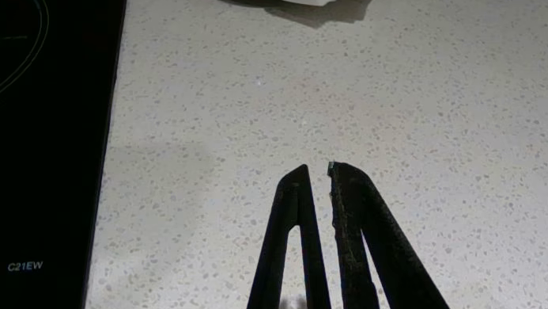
Estimate the extra distance from the camera to the spot at column 160, row 14 compared with the spot at column 168, row 170. Reply in plain English. Answer: The camera's distance to the spot at column 160, row 14 is greater than its distance to the spot at column 168, row 170 by 93 millimetres.
Estimate the extra distance from the camera to the spot at column 334, row 51 compared with the spot at column 194, row 206. Reply in plain English. Answer: The camera's distance to the spot at column 334, row 51 is greater than its distance to the spot at column 194, row 206 by 75 millimetres.
the camera and the spot at column 292, row 76 less than 790 millimetres apart? Answer: Yes
What's the camera's distance to the spot at column 277, row 84? Reply in plain English. Answer: From the lens, the spot at column 277, row 84 is about 381 millimetres away.
Report the point-to-point distance between the spot at column 292, row 76 and the spot at column 277, row 84. Reply in plain English. Answer: The distance separating the spot at column 292, row 76 and the spot at column 277, row 84 is roughly 14 millimetres.
Measure the spot at column 334, row 51 to the spot at column 160, row 14, straight line. Reply in plain English. Answer: Measured in 3D, the distance from the spot at column 334, row 51 to the spot at column 160, row 14 is 147 millimetres.
